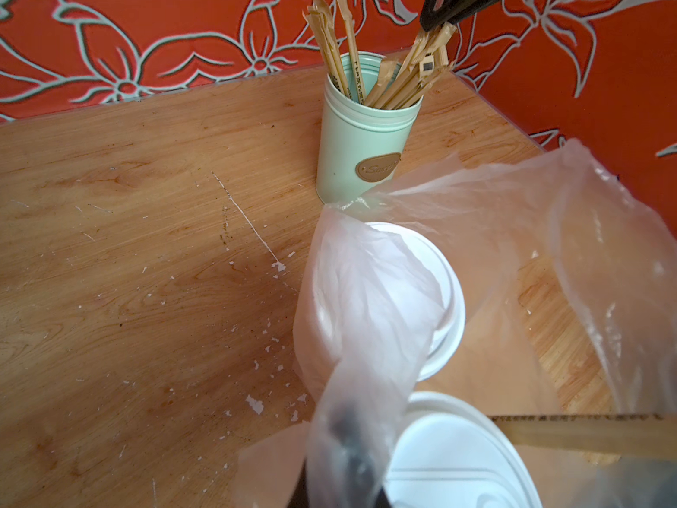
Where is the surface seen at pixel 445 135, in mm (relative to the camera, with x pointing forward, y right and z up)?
(535, 200, 207)

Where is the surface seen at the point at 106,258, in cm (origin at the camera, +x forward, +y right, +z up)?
(32.7, -26.2, -0.4)

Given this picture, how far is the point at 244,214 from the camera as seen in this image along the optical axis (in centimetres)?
38.3

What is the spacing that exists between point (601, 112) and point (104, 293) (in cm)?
79.0

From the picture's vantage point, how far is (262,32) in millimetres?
487

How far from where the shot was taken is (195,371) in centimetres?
28.6

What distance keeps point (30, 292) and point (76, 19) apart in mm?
327

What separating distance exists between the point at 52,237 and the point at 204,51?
339mm

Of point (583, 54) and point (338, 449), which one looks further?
point (583, 54)

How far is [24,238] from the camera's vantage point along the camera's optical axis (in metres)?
0.323

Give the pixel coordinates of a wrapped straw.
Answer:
(591, 436)

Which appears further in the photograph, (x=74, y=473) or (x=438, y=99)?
(x=438, y=99)

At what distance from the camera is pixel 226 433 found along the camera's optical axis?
0.266m

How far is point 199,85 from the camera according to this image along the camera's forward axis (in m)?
0.496

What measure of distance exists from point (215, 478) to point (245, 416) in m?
0.047

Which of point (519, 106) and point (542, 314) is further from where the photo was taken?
point (519, 106)

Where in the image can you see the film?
[478, 228]

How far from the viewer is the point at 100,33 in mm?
383

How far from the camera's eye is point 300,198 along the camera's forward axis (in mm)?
409
